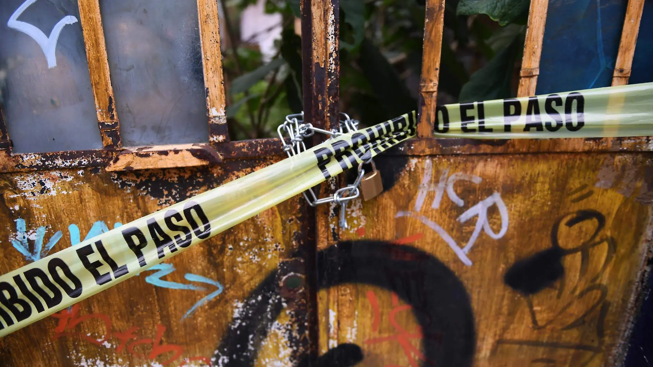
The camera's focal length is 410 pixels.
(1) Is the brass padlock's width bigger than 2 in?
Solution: No.
